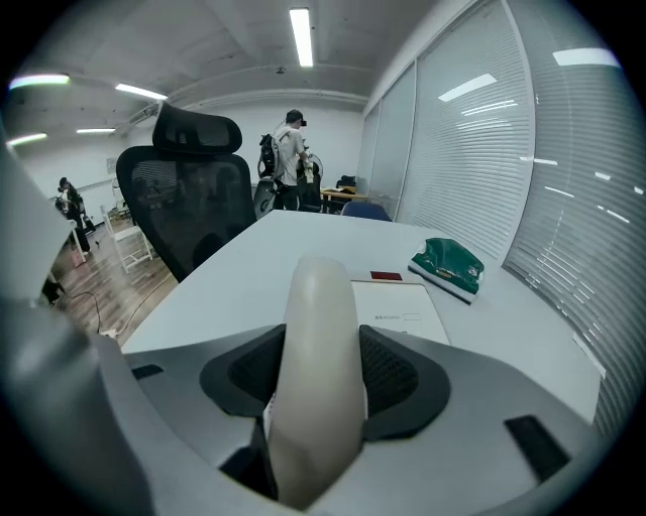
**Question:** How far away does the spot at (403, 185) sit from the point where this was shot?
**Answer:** I'd estimate 131.4 cm.

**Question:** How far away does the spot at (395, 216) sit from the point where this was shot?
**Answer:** I'd estimate 147.7 cm.

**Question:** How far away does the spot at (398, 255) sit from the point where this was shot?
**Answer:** I'd estimate 40.4 cm.

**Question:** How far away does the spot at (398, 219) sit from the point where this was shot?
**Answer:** I'd estimate 141.8 cm.

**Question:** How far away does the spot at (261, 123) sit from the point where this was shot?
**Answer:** I'd estimate 276.8 cm.

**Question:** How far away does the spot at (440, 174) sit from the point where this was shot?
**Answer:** I'd estimate 81.5 cm.

